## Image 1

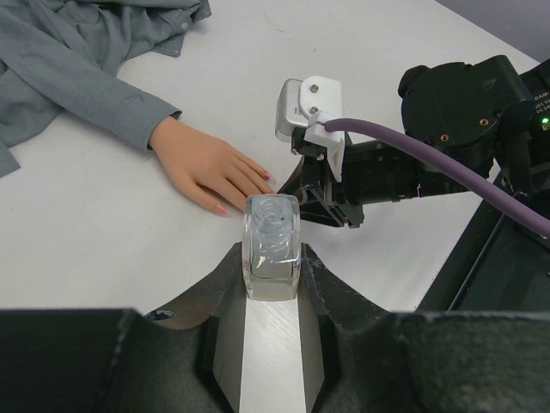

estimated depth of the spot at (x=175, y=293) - 376 mm
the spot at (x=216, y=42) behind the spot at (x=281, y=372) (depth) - 179 mm
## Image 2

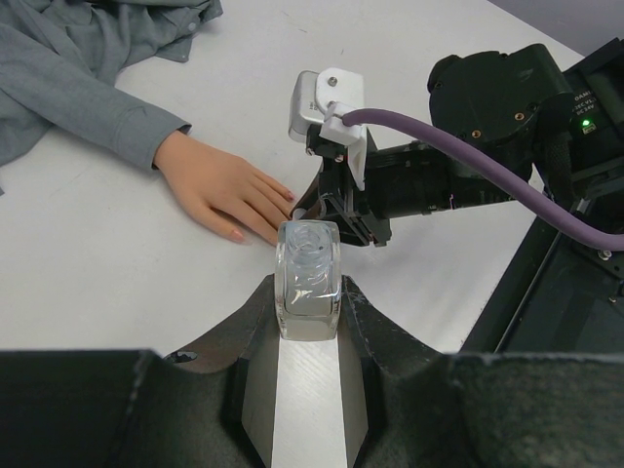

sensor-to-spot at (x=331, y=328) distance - 125 mm
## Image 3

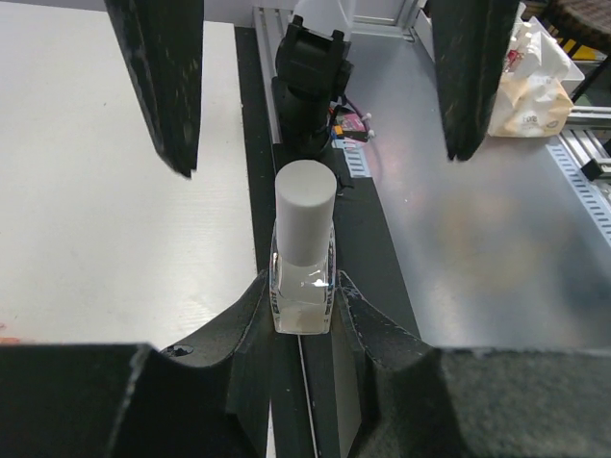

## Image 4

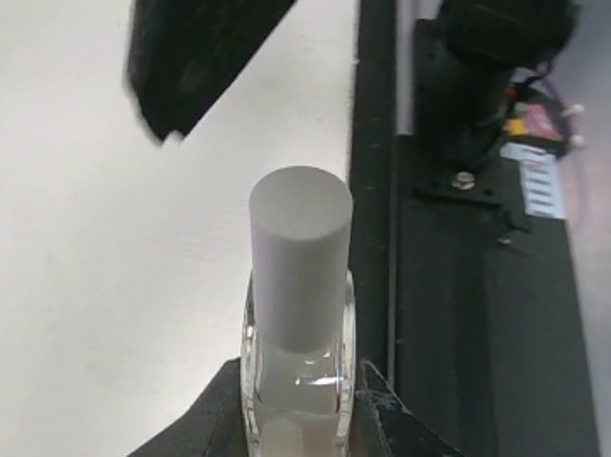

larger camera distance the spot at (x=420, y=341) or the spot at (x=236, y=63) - the spot at (x=420, y=341)
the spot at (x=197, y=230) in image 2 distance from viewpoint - 415 mm
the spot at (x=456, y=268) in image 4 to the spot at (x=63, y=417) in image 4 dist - 271 mm
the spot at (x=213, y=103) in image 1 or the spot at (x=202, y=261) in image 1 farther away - the spot at (x=213, y=103) in image 1
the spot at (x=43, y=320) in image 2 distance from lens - 361 mm
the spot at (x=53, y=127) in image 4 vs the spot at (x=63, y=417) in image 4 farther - the spot at (x=53, y=127) in image 4
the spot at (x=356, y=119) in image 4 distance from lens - 537 mm
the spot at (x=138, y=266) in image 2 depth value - 392 mm
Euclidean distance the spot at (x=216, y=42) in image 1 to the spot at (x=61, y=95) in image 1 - 246 mm
